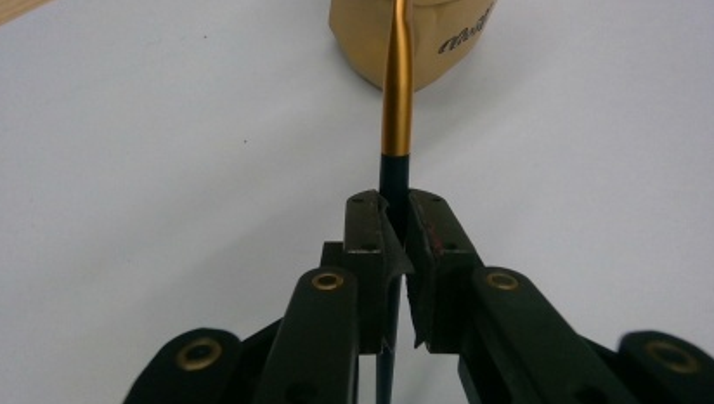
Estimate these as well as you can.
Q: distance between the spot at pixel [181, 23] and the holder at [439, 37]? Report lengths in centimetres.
Around 15.2 cm

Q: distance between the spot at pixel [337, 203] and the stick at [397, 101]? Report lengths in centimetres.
Around 10.0 cm

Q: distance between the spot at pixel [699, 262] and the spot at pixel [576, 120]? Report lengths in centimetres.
Around 8.9 cm

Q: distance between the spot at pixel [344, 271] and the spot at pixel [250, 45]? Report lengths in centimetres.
Around 18.3 cm

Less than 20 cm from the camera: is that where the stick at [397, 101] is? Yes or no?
Yes

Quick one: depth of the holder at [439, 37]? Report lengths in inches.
Around 6.5 in

